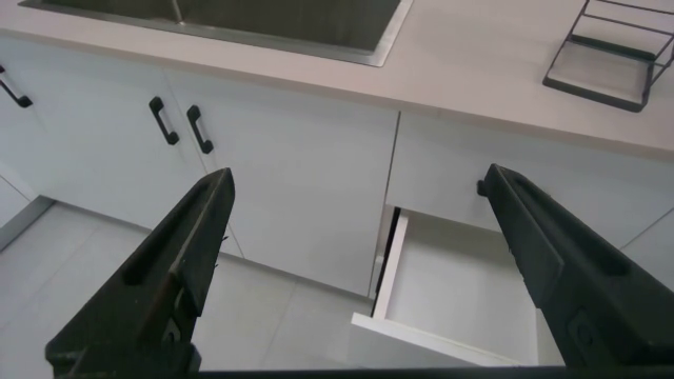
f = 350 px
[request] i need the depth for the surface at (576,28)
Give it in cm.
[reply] 56.9 cm
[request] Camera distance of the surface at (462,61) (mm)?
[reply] 521 mm
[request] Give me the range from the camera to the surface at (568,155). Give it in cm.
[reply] 44.8 cm
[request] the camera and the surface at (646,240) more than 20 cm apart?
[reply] Yes
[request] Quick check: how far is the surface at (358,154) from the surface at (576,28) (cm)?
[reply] 42.4 cm
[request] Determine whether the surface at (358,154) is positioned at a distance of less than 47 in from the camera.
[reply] Yes
